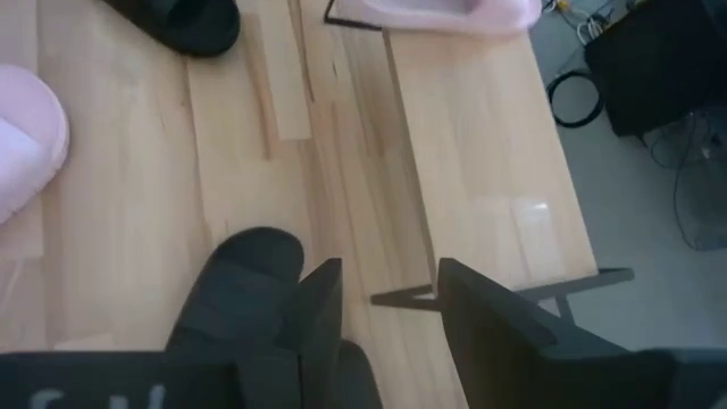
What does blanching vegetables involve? Brief boiling, then ice water
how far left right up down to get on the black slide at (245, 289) left 11.5 cm, down 13.3 cm
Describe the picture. An open black gripper is over light wooden surfaces with black and pale pink slip-on footwear, with a grey floor and cables off to the side.
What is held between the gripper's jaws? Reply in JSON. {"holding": null}
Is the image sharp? No, it looks somewhat soft and blurry.
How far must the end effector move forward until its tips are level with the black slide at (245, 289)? around 19.2 cm
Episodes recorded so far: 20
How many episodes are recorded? 20 episodes
